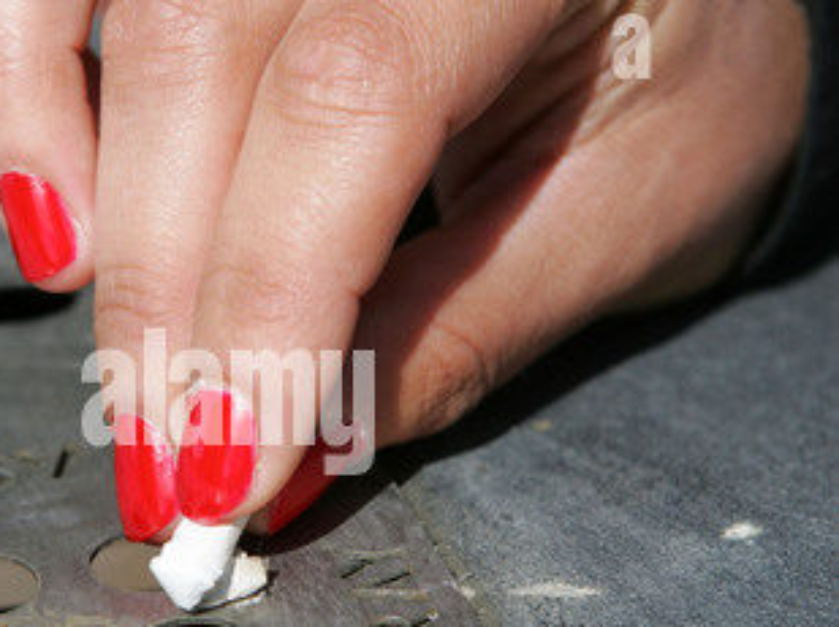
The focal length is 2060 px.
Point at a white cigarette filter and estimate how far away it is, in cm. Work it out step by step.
Location: (207, 565)
Opposite edges: (153, 560), (264, 571)
Size in pixels = sqrt((264 - 153)^2 + (571 - 560)^2) = 112 px
Real size: about 1.0 cm
Depth = focal length * real size / size in pixels = 2060 * 1.0 / 112 = 18.4 cm
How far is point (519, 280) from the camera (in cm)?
22.2
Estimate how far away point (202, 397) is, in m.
0.195
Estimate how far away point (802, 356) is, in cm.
24.2
